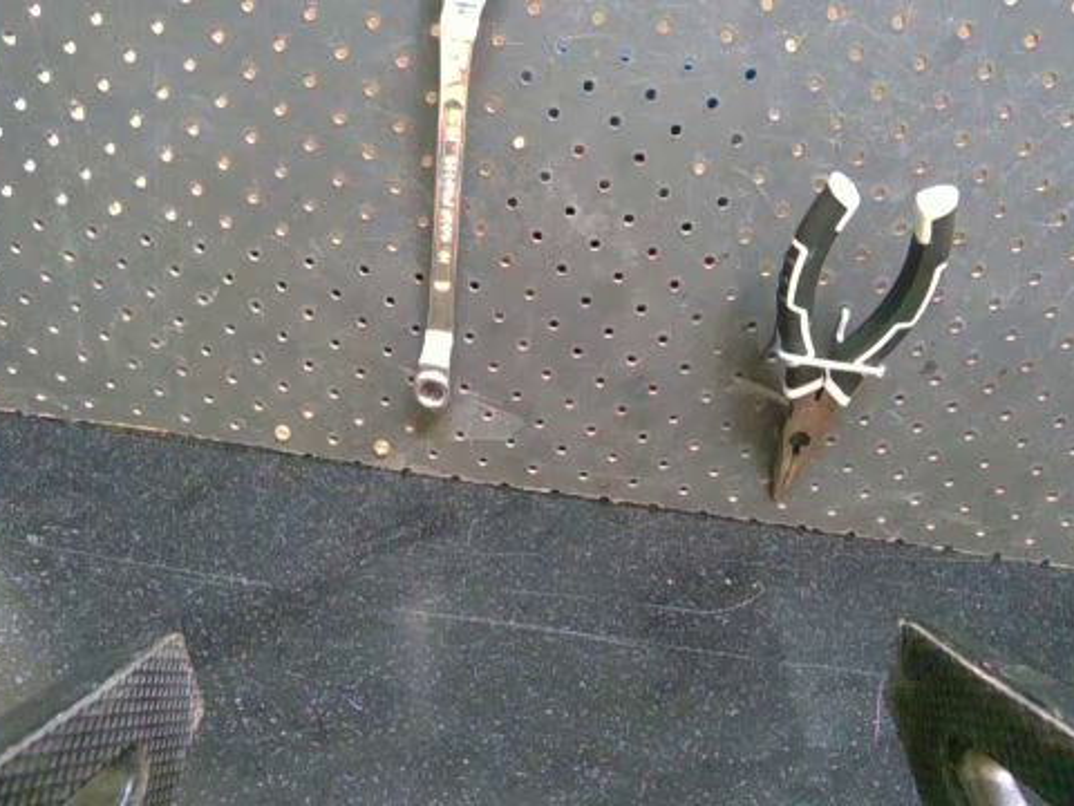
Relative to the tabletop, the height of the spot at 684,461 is 3 cm.
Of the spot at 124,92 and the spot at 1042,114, the spot at 1042,114 is higher.
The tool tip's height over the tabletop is 15 cm.
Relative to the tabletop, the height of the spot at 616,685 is 0 cm.
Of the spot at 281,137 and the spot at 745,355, the spot at 281,137 is higher.
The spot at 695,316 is 10 cm above the tabletop.
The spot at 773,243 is 14 cm above the tabletop.
